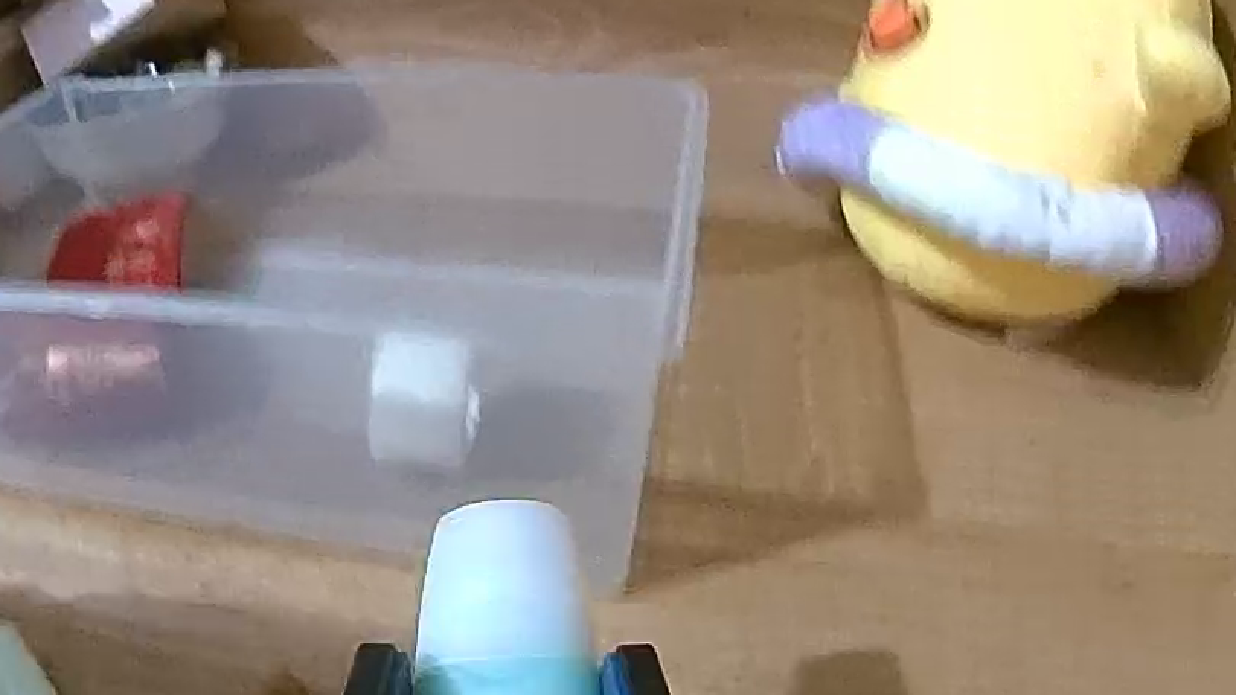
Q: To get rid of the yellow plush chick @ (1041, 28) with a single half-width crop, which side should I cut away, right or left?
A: Right.
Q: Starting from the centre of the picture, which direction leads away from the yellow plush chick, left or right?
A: Left.
